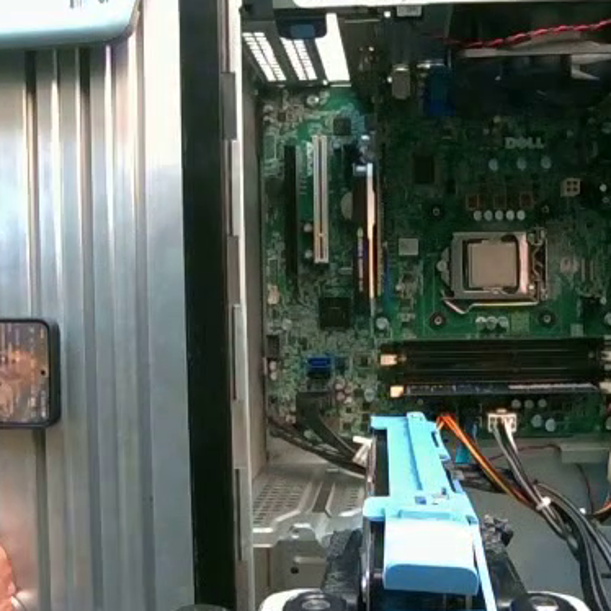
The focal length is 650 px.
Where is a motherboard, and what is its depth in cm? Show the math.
Pixel: (445, 270)
Edge pixels: (441, 111), (441, 409)
Size in the image = 409 − 111 = 298 px
Physical size ≈ 20.3 cm
Depth = focal length × physical size ÷ size in the image = 650 × 20.3 ÷ 298 = 44.3 cm
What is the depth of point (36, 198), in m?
0.472
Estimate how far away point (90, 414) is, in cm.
47.4
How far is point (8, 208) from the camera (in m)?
0.471
